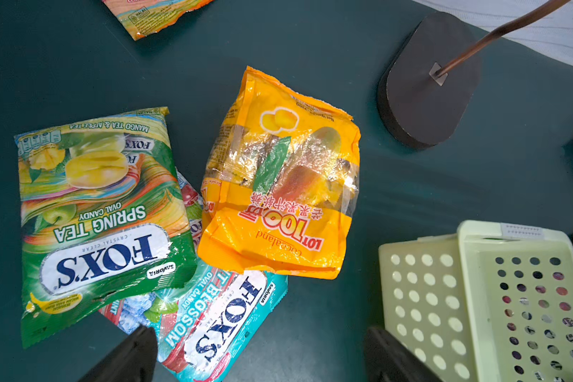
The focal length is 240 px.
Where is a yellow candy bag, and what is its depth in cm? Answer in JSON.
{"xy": [279, 190], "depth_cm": 22.4}
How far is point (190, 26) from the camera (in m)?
0.271
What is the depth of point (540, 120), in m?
0.392
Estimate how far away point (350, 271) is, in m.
0.275
